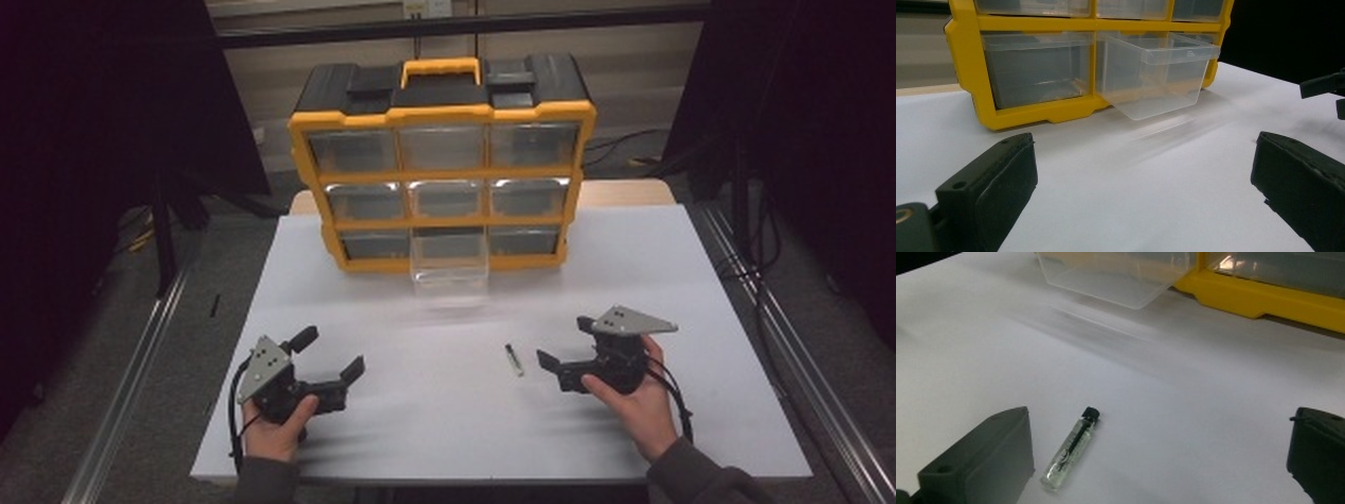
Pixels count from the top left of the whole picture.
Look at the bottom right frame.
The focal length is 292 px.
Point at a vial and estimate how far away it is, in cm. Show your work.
Pixel: (1073, 446)
Edges: (1047, 485), (1097, 411)
Span in pixels = √((1097 − 1047)² + (485 − 411)²) = 89 px
Actual span ≈ 5.2 cm
Distance from the camera = focal length × actual span / span in pixels = 292 × 5.2 / 89 = 17.1 cm
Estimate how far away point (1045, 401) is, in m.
0.198
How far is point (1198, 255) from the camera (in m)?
0.243
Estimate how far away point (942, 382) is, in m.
0.224
